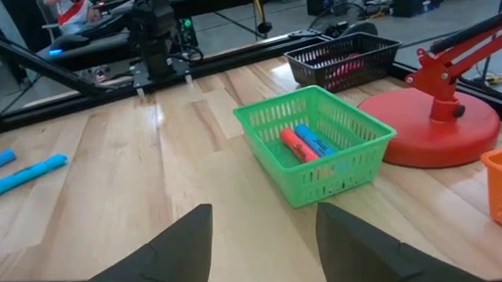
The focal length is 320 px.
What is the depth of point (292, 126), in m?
0.410
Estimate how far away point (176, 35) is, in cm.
70.8
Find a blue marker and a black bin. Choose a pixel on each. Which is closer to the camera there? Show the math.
Blue marker: pixel (303, 131), depth ~ 38.9 cm
Black bin: pixel (325, 67), depth ~ 47.7 cm
Depths: 38.9 < 47.7
Answer: blue marker
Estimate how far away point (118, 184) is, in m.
0.408
